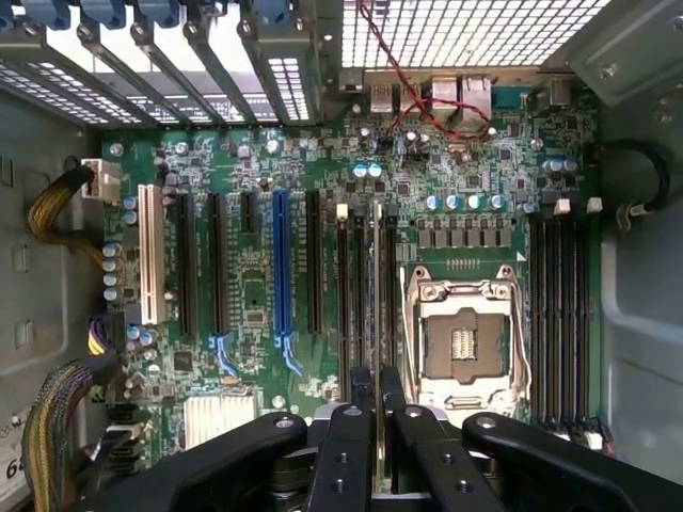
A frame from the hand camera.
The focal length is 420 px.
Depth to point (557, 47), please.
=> About 0.209 meters from the camera.
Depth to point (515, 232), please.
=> About 0.271 meters from the camera.
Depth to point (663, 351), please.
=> About 0.223 meters from the camera.
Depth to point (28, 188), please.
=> About 0.215 meters from the camera.
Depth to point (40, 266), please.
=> About 0.222 meters from the camera.
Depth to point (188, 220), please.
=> About 0.260 meters from the camera.
